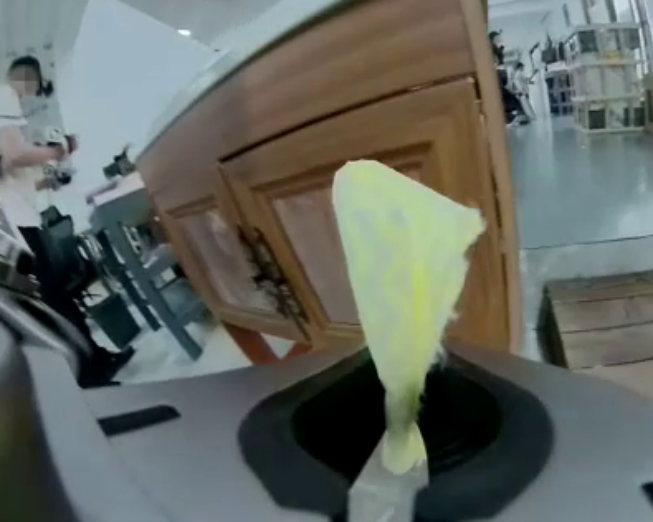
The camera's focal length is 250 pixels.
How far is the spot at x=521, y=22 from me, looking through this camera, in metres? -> Roughly 2.429 metres.
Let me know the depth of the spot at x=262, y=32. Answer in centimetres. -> Roughly 15.7 centimetres.
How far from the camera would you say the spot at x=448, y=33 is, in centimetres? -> Roughly 9.7 centimetres.
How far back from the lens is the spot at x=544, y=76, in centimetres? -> Roughly 224.5 centimetres.
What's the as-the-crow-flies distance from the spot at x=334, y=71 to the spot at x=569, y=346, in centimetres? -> Roughly 57.9 centimetres.
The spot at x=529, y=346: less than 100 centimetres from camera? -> Yep.
